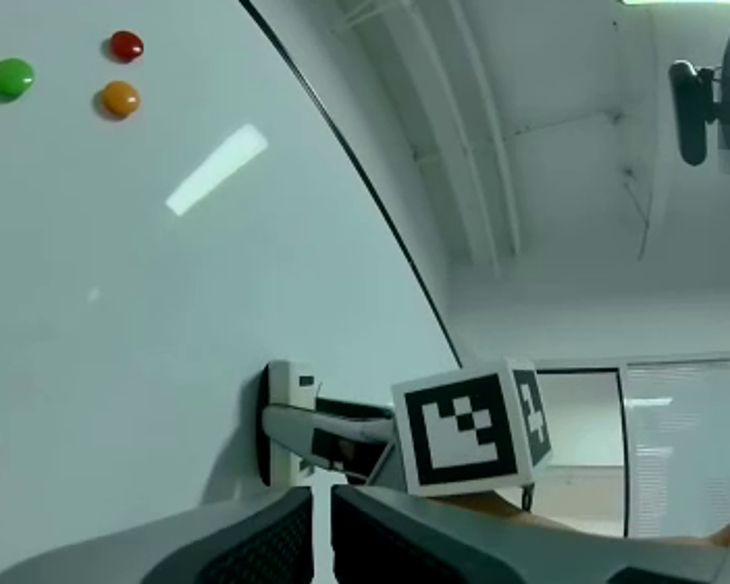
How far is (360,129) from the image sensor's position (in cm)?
151.6

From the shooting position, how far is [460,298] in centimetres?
273.6

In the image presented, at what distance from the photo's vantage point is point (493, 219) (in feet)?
8.530

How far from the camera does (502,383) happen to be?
0.152 m

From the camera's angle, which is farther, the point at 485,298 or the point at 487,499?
the point at 485,298

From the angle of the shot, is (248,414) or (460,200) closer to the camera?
(248,414)

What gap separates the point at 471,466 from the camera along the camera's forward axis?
141mm

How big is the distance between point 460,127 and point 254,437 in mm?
2066

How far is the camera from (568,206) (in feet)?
7.955

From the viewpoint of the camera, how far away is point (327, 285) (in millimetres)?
382

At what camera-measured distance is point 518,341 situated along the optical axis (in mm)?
2305

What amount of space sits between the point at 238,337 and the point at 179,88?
0.235 metres

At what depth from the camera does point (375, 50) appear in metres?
1.813

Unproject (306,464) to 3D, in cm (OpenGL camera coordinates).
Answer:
(-4.8, -15.2, -24.6)

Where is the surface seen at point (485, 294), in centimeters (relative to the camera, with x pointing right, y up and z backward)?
(102.4, -0.3, -265.9)

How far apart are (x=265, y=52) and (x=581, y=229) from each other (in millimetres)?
2958

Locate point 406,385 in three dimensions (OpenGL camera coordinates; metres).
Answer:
(0.024, -0.051, -0.168)

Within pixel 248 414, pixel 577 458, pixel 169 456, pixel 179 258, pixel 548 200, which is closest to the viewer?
pixel 169 456

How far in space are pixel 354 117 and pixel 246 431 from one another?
5.155 feet

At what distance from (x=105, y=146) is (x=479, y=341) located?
2560 mm

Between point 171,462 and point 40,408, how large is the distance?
0.096 meters

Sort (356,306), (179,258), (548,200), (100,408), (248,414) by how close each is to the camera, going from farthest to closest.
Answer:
(548,200) → (356,306) → (248,414) → (179,258) → (100,408)

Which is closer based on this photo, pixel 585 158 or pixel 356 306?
pixel 356 306
